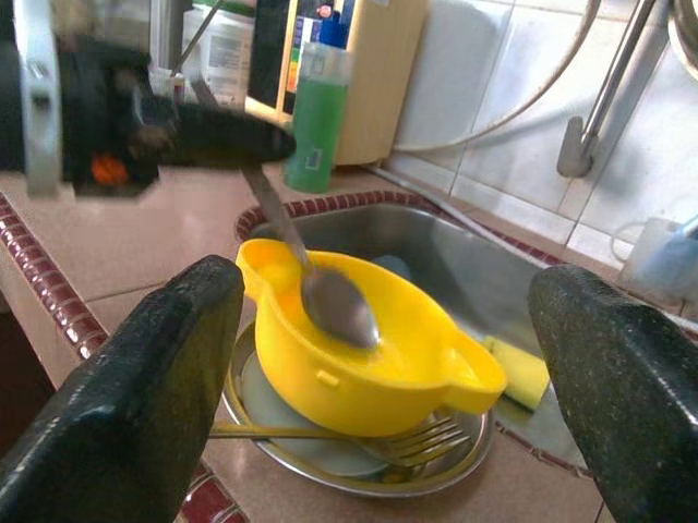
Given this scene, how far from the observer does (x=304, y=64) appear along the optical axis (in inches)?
20.28

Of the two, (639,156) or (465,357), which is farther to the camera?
(639,156)

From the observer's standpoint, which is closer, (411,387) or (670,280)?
(411,387)

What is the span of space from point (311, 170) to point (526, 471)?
1.353 ft

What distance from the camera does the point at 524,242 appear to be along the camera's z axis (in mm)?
589

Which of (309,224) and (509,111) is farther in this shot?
(509,111)

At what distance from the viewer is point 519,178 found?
63.7 cm

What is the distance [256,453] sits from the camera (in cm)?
21.7

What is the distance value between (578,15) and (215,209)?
1.676 ft

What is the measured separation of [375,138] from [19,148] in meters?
0.576

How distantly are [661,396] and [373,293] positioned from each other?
218 millimetres

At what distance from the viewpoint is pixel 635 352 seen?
2.60 inches

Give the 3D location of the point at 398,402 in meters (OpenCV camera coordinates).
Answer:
(0.020, 0.061, 0.182)

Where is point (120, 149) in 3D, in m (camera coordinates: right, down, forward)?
(-0.087, -0.040, 0.166)

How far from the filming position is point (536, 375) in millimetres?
538

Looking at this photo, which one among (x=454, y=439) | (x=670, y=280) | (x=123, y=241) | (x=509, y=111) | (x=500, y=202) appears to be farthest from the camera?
(x=500, y=202)

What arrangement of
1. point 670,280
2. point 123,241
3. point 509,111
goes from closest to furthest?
point 123,241, point 670,280, point 509,111

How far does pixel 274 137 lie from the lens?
8.26 inches

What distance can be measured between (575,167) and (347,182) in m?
0.298

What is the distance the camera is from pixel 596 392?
7.5 centimetres

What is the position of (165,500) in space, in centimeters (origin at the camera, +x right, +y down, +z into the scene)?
(-2.8, 3.7, 6.7)

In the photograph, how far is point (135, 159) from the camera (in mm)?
171

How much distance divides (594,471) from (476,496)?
6.62 inches
